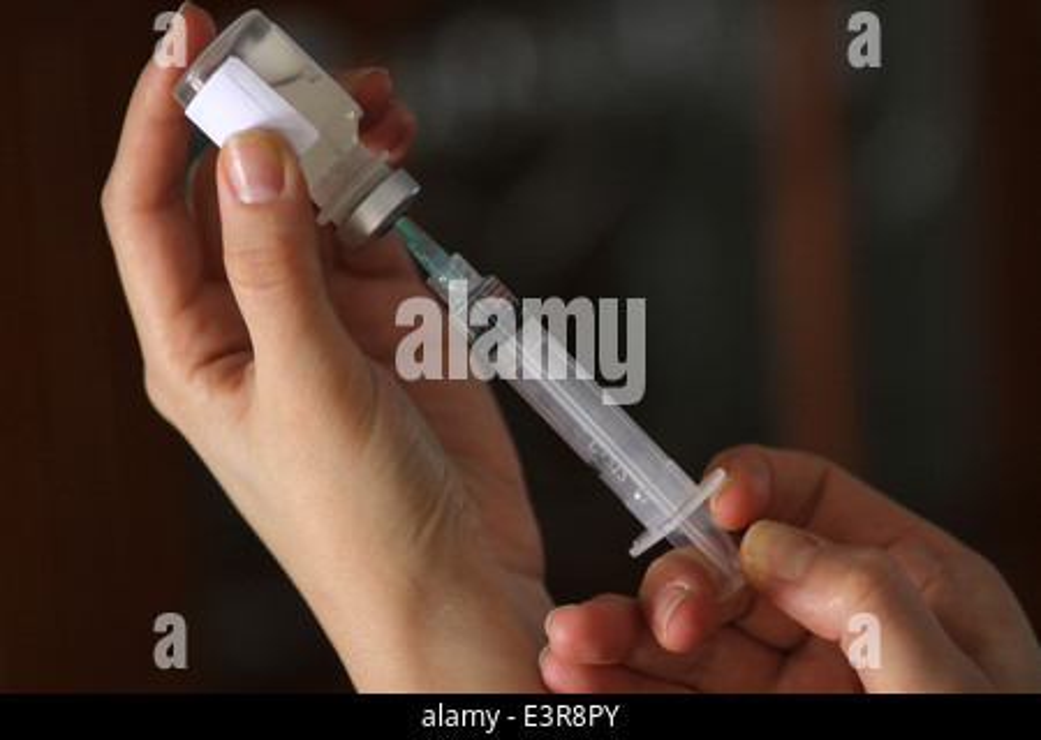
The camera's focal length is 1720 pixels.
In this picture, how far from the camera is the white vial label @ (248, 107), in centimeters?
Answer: 38.3 centimeters
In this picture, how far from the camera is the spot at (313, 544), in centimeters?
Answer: 43.2 centimeters
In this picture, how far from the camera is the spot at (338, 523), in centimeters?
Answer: 42.4 centimeters
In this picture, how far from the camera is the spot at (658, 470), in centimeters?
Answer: 41.5 centimeters
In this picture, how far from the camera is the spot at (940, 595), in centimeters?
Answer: 45.3 centimeters
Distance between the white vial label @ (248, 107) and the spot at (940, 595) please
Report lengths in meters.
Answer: 0.219 meters
